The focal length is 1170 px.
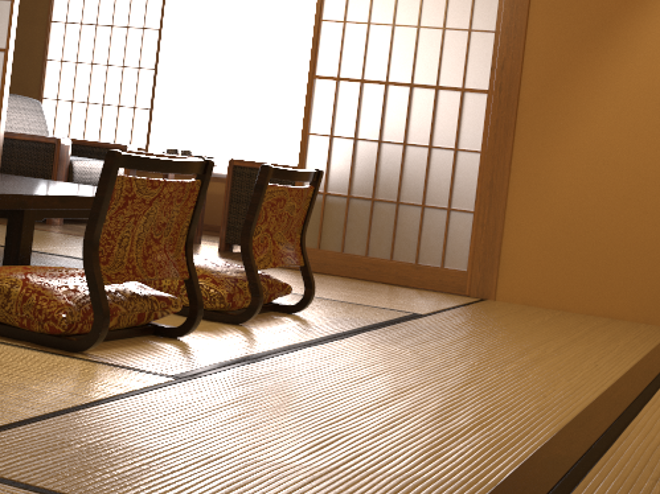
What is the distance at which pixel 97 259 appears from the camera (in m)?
3.11

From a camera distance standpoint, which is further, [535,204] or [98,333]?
[535,204]

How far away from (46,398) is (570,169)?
3.48 meters

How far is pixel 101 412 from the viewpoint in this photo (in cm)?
250

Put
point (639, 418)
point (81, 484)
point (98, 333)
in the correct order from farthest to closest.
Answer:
point (98, 333) → point (639, 418) → point (81, 484)

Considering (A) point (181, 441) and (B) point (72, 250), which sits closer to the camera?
(A) point (181, 441)

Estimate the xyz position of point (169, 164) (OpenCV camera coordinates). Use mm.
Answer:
(-444, -230, 3247)

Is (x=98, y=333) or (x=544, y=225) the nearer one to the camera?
(x=98, y=333)

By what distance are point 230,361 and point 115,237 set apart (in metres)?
0.47

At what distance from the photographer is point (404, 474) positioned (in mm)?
2281

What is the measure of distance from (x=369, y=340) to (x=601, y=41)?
226 centimetres

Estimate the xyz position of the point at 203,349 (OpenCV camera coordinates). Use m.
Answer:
(-0.37, 0.29, 3.41)

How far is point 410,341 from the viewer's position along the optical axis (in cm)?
402

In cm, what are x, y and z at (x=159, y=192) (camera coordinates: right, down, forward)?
(-47, -15, 325)

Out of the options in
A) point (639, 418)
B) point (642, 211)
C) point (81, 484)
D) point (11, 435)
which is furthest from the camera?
point (642, 211)

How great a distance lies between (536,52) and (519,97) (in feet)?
0.75

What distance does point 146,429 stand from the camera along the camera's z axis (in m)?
2.39

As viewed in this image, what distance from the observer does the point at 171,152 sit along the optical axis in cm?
730

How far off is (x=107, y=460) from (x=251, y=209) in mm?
1829

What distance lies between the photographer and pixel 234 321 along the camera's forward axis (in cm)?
393

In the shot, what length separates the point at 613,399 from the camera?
2826 millimetres

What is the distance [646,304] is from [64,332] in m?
3.12

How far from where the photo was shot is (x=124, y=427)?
2399 mm
